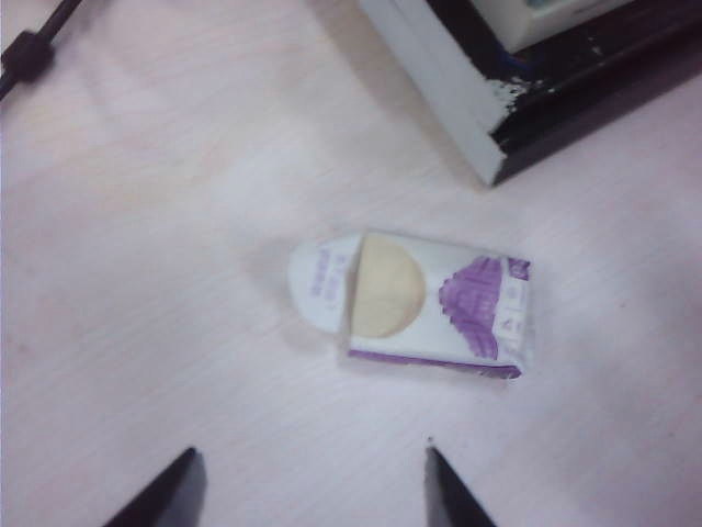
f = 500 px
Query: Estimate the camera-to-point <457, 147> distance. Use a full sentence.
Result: Point <457, 147> sits 0.260 metres from the camera.
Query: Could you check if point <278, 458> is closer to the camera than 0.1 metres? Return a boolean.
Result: false
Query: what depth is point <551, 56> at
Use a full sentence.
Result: The distance from the camera to point <551, 56> is 0.223 metres.
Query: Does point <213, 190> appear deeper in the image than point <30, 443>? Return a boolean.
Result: true
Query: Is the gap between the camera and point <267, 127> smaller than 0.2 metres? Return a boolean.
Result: false
